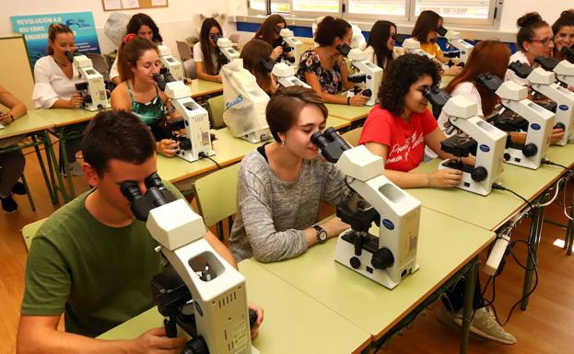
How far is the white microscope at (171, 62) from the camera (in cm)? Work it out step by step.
Opposite edges: (157, 46), (185, 77)
True size ≈ 34.7 cm
Size in the image = sqrt((185 - 157)^2 + (77 - 46)^2) = 42 px
Focal length ≈ 450 px
Distance = focal length * true size / size in the image = 450 * 34.7 / 42 = 371.8 cm
